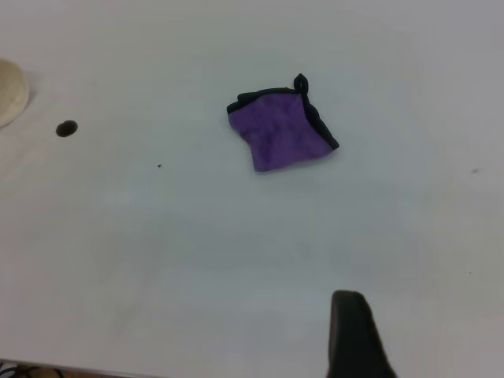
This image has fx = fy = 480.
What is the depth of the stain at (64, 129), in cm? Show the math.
True size ≈ 2.8 cm
Endpoints: (57, 133), (77, 123)
Apparent size = √((77 - 57)² + (133 - 123)²) = 22 px
Distance = focal length × true size / apparent size = 480 × 2.8 / 22 = 61.1 cm
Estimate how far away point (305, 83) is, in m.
0.64
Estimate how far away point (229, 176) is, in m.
0.57
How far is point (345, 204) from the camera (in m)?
0.54
